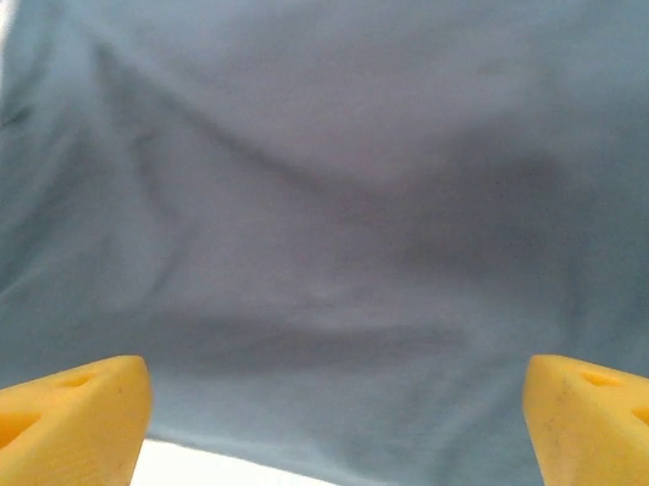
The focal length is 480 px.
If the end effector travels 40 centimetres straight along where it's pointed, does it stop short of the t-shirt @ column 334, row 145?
Nope
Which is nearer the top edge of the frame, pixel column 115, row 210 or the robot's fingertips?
Pixel column 115, row 210
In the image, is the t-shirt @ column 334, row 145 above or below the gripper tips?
Above
